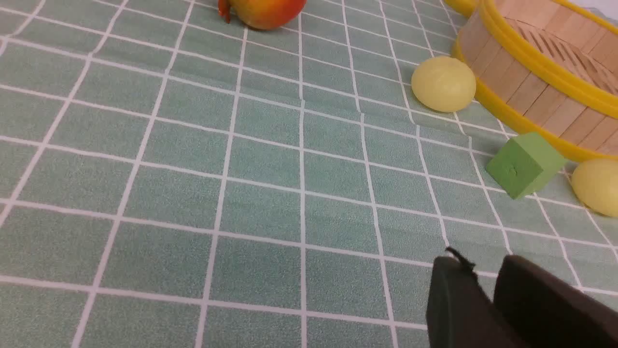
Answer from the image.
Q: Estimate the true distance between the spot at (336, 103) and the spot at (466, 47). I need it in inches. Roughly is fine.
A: Roughly 7 inches.
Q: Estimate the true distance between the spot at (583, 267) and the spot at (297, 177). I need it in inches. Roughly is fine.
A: Roughly 8 inches.
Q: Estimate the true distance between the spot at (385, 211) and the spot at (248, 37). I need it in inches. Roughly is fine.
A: Roughly 8 inches.
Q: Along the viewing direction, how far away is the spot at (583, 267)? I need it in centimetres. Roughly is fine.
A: Approximately 30 centimetres.
